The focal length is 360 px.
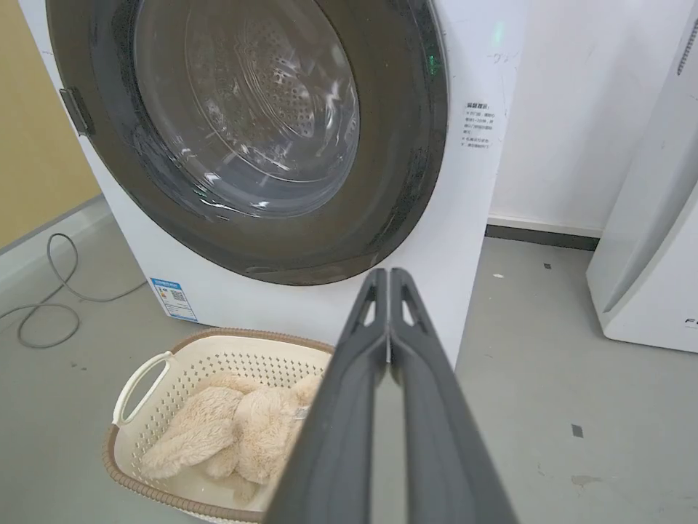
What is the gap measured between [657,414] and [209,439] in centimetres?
72.0

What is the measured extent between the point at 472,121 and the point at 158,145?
421mm

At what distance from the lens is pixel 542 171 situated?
0.841 metres

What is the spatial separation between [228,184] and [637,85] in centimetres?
81.8

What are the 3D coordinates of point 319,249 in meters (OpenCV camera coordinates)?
(-0.040, -0.017, 0.481)

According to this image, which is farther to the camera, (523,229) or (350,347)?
(523,229)

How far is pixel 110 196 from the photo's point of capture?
61.0cm

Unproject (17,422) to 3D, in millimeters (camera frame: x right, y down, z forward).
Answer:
(-586, 284, 656)

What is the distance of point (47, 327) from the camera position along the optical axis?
845mm

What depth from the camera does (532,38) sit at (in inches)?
27.00

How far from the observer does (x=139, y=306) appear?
2.881 ft

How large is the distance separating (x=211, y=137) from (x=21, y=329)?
71.5 centimetres

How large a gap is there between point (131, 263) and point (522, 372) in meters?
1.010

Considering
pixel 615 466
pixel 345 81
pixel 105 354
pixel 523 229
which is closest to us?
pixel 345 81

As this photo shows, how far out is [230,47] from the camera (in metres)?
0.431

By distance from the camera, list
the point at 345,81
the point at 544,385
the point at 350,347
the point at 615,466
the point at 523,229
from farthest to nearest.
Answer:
the point at 523,229 > the point at 544,385 > the point at 615,466 > the point at 345,81 > the point at 350,347

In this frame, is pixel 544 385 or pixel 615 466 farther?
pixel 544 385

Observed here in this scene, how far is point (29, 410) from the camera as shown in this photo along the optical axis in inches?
26.57

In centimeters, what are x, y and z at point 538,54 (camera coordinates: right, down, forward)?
(39.1, -43.3, 69.8)

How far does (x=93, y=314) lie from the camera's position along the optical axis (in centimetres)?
86.7

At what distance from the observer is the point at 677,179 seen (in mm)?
496

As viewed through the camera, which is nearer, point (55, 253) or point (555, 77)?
point (555, 77)

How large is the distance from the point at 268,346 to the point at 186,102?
1.216 ft
